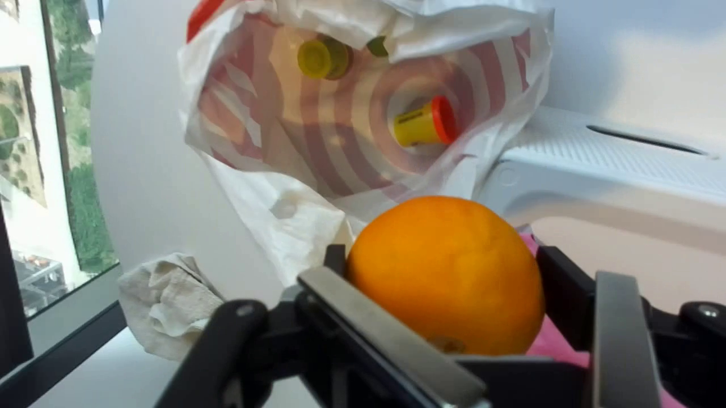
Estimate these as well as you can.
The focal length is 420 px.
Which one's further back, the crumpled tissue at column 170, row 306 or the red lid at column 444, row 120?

The crumpled tissue

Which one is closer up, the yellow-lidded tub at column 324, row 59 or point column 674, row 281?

Point column 674, row 281

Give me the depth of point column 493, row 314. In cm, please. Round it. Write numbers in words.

Thirteen centimetres

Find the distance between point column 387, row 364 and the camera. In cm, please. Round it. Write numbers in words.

Eight centimetres

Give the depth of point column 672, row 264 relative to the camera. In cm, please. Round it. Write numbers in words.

Thirty-one centimetres

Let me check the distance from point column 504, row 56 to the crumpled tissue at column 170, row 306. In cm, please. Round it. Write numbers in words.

Sixty-two centimetres

